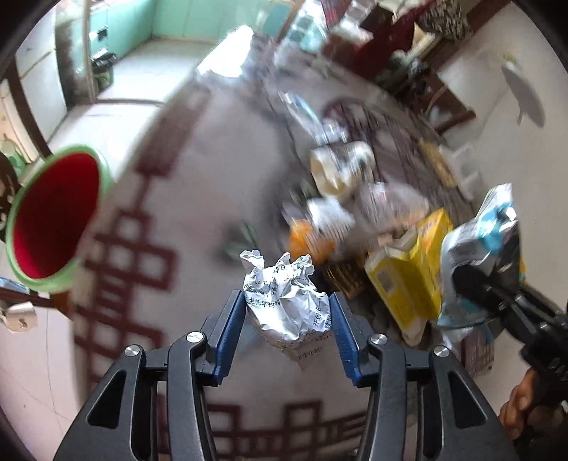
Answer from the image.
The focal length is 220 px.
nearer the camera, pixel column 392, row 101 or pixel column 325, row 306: Pixel column 325, row 306
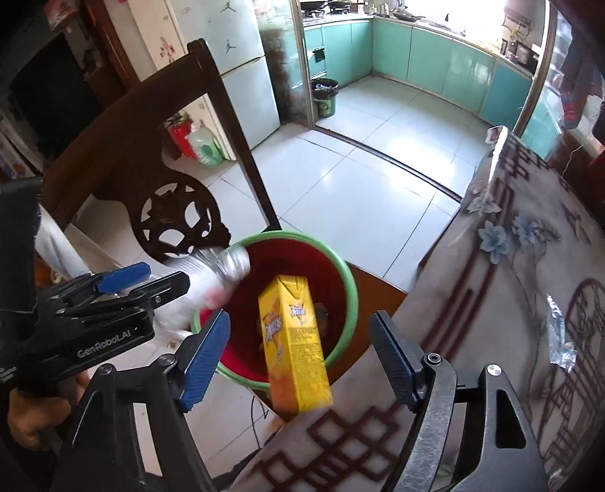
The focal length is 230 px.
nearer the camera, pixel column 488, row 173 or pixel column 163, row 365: Pixel column 163, row 365
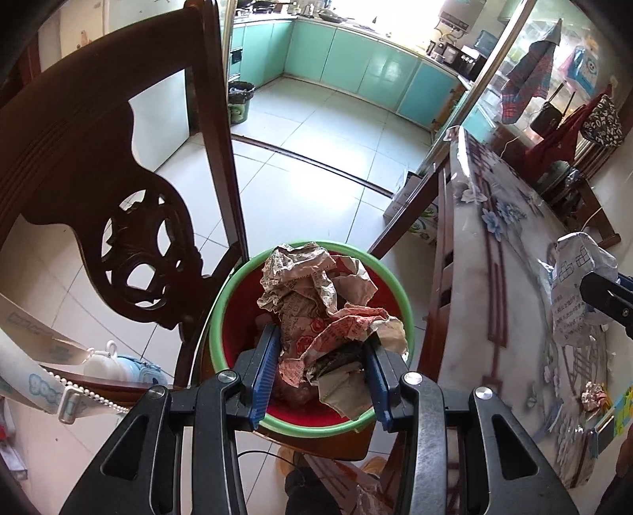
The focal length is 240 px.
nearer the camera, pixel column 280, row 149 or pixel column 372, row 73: Pixel column 280, row 149
